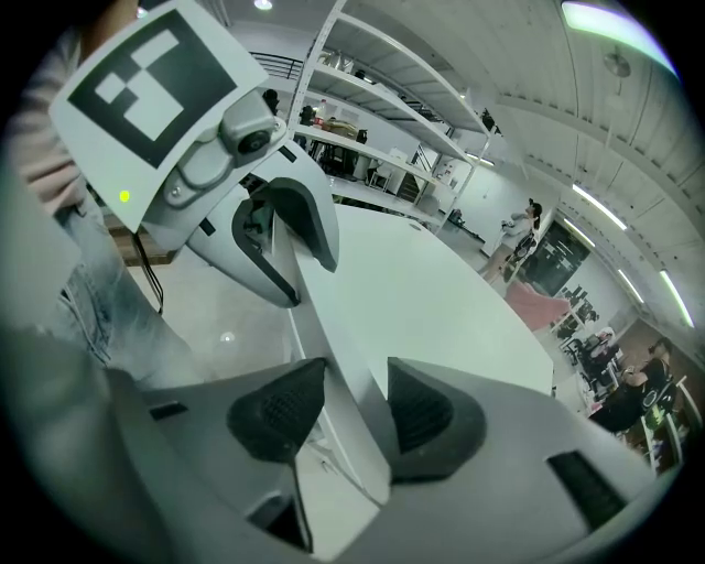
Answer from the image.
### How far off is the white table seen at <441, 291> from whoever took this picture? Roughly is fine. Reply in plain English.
The white table seen at <441, 291> has a depth from the camera of 36 cm.

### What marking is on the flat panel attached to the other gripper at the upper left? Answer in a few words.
A black-and-white square marker pattern

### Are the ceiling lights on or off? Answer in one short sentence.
The ceiling lights are on.

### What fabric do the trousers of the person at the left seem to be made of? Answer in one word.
Denim

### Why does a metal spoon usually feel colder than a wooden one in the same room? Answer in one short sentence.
Metal conducts heat away from your hand faster than wood does.

